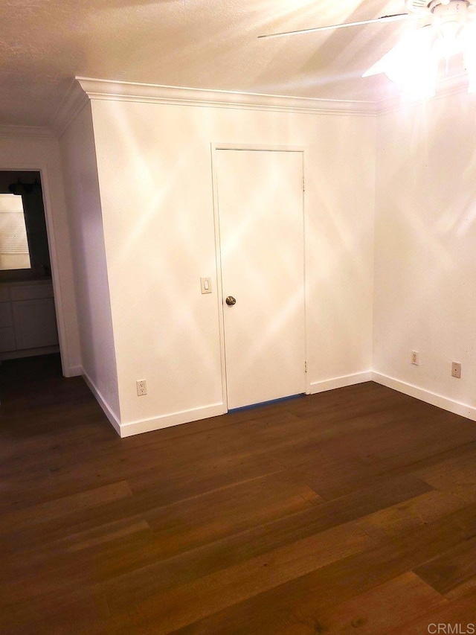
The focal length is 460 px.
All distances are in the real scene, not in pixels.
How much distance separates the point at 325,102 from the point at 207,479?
9.41 ft

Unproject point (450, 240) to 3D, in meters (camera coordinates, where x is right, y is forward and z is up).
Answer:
(1.53, 3.31, 0.56)

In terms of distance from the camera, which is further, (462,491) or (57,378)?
(57,378)

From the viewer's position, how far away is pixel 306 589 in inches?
72.1

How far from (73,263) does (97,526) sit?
9.64 feet

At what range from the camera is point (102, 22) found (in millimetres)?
2062

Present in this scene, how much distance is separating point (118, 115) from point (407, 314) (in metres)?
2.63

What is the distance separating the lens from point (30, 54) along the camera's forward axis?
2.37 metres

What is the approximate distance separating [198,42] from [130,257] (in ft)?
4.51

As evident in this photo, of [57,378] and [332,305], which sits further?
[57,378]

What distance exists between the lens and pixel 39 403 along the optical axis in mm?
4043

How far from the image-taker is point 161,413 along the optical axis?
339cm

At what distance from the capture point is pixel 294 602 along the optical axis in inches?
69.6

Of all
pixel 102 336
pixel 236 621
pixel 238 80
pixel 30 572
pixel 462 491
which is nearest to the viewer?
pixel 236 621

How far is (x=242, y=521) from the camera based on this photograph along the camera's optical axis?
2.28 metres

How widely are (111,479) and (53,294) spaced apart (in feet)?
9.90

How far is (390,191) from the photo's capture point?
379 cm

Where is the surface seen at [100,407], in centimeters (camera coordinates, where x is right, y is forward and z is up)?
(-116, 387, -76)

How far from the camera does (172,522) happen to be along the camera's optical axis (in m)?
2.30

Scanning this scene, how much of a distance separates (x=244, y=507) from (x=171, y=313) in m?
1.46

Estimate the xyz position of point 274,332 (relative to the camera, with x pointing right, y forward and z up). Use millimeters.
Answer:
(297, 3705, -120)

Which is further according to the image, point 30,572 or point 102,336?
point 102,336

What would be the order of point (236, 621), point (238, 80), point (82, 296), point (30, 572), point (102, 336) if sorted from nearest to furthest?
point (236, 621) → point (30, 572) → point (238, 80) → point (102, 336) → point (82, 296)
